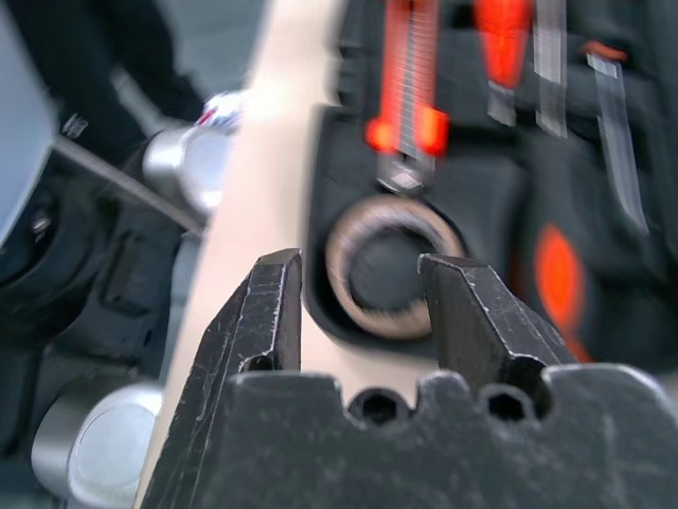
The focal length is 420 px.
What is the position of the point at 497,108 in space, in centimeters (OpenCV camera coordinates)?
(6.8, -5.9, 17.3)

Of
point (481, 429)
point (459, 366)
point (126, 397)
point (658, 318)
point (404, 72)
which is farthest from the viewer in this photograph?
point (126, 397)

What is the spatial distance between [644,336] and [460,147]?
0.309ft

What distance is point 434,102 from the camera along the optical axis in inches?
6.86

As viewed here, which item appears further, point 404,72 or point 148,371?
point 148,371

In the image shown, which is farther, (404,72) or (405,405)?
(404,72)

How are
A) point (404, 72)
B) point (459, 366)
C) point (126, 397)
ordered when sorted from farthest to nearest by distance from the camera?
1. point (126, 397)
2. point (404, 72)
3. point (459, 366)

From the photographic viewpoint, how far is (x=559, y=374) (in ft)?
0.194

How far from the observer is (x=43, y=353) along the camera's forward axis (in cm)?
29.6

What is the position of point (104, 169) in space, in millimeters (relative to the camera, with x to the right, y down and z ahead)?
(-188, -68, 344)

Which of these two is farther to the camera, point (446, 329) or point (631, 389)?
point (446, 329)

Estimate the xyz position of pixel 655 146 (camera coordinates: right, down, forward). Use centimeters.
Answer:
(12.4, -4.0, 16.0)

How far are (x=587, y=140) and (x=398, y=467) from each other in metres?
0.163

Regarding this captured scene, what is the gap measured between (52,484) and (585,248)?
0.360 metres

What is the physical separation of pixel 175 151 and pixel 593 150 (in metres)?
0.329

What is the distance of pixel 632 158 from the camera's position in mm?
160

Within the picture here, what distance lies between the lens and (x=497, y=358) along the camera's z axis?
0.067 m

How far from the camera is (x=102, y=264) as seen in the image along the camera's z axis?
310 millimetres

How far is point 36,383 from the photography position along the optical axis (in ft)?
0.973

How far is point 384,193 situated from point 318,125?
0.042 meters

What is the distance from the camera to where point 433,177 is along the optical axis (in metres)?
0.164

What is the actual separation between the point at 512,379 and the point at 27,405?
34.6 cm

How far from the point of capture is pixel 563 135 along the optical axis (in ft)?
0.544
